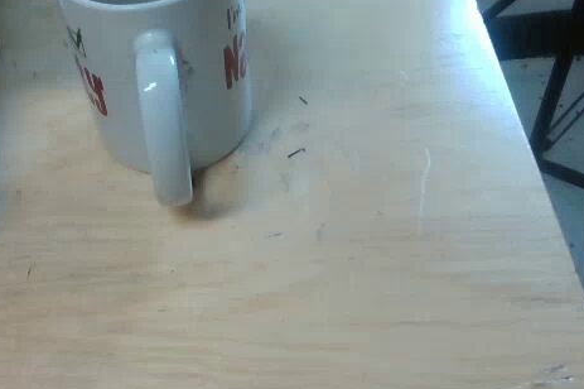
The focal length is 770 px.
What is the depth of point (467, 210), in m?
0.34
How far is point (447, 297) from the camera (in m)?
0.32
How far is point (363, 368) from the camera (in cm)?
30.7
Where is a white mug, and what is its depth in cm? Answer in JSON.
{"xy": [157, 72], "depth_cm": 29.8}
